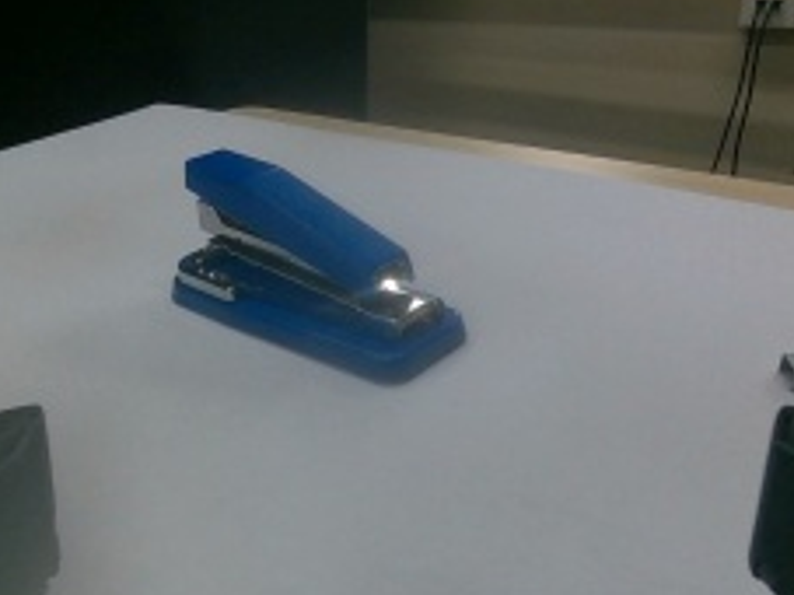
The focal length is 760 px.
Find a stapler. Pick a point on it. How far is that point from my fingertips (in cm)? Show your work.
Where the fingertips would meet: pixel (391, 428), depth ~ 11.2 cm
Stapler: pixel (299, 274), depth ~ 30.4 cm
Forward = object depth - fingertip depth = 30.4 - 11.2 = 19.2 cm
Right of the fingertips ~ -2.2 cm
Down from the fingertips ~ -5.0 cm
Distance = sqrt(forward**2 + right**2 + down**2) = sqrt(19.2**2 + (-2.2)**2 + (-5.0)**2) = 20.0 cm
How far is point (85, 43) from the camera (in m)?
1.085
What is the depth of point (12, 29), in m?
0.997
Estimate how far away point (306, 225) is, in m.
0.291
